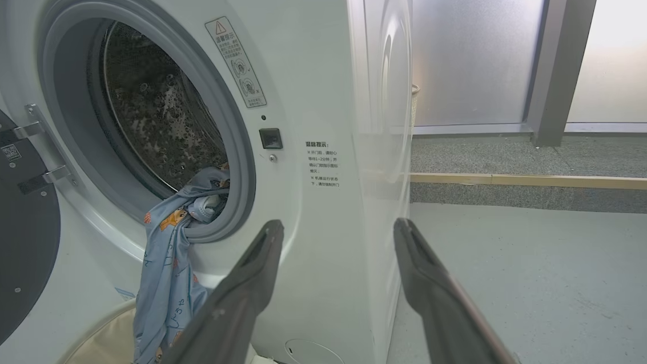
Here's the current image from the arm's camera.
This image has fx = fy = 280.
The camera depth at the raised step at column 546, row 182 is 74.6 centimeters.
Along the camera's viewing axis, the point at column 41, row 103 is 39.1 centimeters out.
Measured from the camera, the point at column 503, row 308 is 54.8 centimeters away.
The point at column 342, row 235 sits 28.8 centimeters from the camera.
The distance from the camera to the point at column 200, row 6 is 24.3 centimeters.
